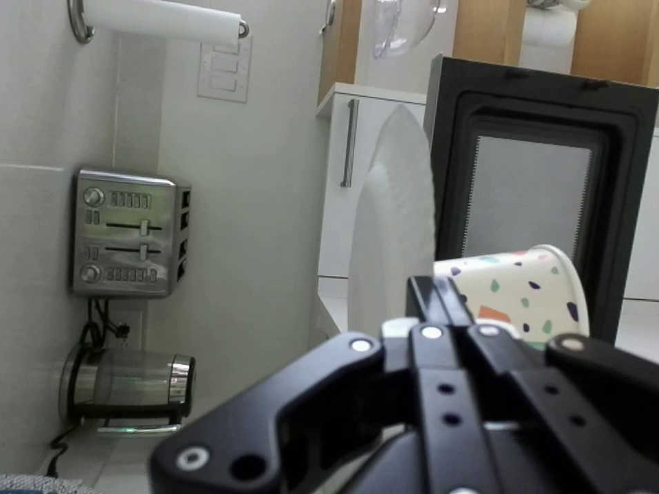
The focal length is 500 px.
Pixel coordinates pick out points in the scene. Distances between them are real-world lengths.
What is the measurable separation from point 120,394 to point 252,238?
488mm

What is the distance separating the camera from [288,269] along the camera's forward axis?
1.332 meters

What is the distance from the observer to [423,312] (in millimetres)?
140

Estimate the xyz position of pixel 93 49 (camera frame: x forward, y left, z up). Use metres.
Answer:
(1.026, 0.479, 0.400)

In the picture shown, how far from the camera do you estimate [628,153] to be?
1.844 feet

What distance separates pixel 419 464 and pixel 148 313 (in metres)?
1.300

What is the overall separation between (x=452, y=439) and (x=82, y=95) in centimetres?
109.1

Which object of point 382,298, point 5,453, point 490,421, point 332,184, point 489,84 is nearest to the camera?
point 490,421

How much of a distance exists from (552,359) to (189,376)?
1.039 m

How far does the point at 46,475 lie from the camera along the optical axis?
0.851m

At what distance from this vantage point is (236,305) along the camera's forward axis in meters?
1.318

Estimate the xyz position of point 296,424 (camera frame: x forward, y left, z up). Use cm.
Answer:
(9.8, 0.6, -3.5)

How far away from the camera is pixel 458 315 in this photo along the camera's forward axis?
0.137 meters

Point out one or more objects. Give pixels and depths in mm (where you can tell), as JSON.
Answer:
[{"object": "white plate", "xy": [391, 219], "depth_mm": 189}, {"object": "paper cup", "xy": [513, 286]}, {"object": "paper roll", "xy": [165, 18]}, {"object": "toaster", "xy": [128, 233], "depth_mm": 979}, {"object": "kettle", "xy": [128, 381], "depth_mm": 1033}]

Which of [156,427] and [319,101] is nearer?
[156,427]

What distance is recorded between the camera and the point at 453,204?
54.4cm

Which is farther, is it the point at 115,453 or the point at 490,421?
the point at 115,453

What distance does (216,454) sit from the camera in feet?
0.282
